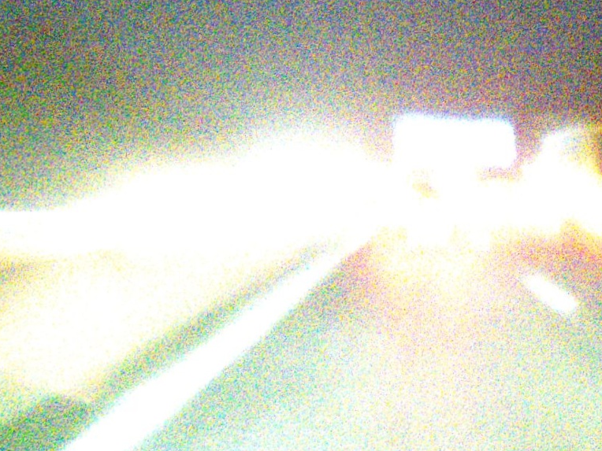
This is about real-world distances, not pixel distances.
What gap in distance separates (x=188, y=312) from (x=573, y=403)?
7.05m

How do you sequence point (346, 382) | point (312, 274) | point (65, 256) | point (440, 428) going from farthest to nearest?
1. point (312, 274)
2. point (65, 256)
3. point (346, 382)
4. point (440, 428)

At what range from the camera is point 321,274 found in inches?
907

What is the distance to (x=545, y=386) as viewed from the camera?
32.1ft

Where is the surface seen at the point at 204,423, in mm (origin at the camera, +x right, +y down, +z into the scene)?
(-626, 1244, 8579)

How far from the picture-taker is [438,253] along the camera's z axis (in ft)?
93.7

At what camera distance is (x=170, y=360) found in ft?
37.6

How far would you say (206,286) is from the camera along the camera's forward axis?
1693 centimetres

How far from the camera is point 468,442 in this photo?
7.81 m

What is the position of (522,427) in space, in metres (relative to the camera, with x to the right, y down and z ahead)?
(1.42, 1.24, 8.09)

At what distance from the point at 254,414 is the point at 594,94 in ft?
132

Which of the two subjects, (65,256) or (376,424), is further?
(65,256)

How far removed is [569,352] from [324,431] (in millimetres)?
4521

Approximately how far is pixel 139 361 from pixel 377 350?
2141mm

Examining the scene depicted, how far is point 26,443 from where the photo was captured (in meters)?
7.87

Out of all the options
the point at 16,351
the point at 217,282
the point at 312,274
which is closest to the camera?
the point at 16,351

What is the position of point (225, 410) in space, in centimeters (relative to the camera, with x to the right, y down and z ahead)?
(-51, 121, 893)

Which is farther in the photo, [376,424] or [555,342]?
[555,342]

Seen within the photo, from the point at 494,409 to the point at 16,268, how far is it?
12.1 ft

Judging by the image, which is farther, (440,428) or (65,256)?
(65,256)

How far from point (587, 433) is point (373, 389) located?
2.41 metres

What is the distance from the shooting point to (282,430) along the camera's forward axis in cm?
816

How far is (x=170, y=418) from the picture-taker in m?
8.75
